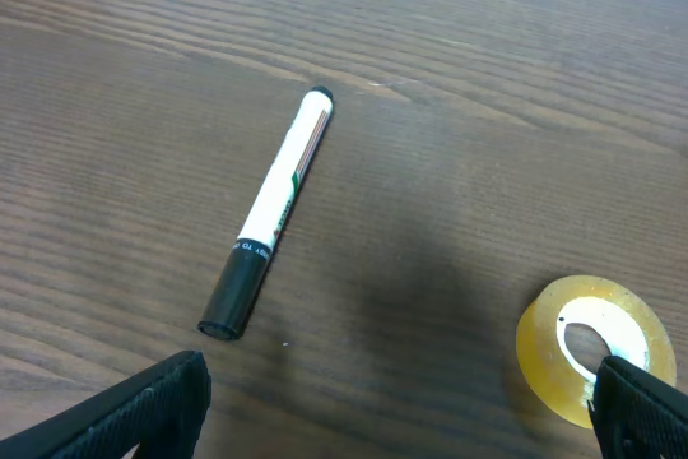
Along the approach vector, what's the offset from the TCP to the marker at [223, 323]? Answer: 5.2cm
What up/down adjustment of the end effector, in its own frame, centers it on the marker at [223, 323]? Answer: down: 2.7cm
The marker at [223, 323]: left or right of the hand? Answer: left
